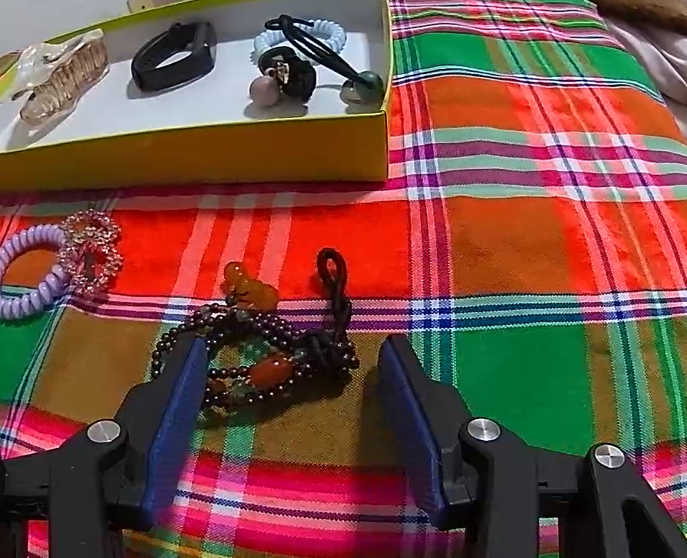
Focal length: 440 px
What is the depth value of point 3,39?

66.9cm

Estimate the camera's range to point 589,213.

15.0cm

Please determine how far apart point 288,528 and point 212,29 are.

27.3cm

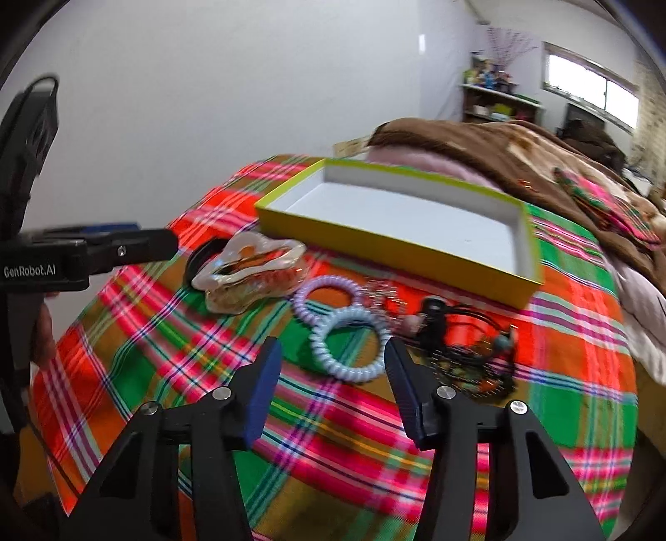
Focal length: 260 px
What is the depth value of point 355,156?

128.3cm

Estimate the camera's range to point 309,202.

31.2cm

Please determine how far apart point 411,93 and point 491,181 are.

132.9cm

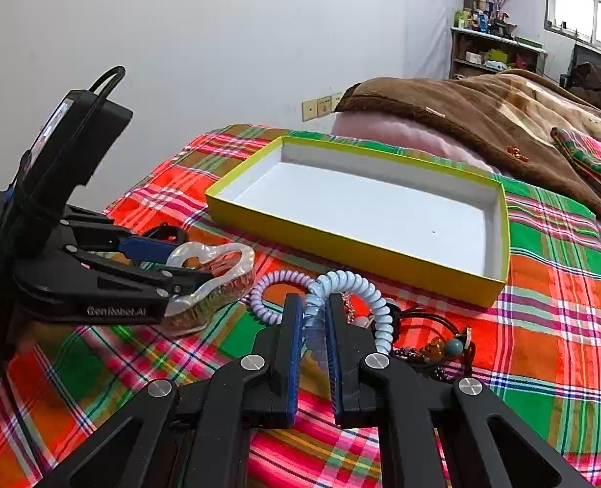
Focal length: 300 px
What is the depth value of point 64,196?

9.9cm

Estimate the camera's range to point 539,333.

17.1cm

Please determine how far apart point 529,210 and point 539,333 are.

17.6cm

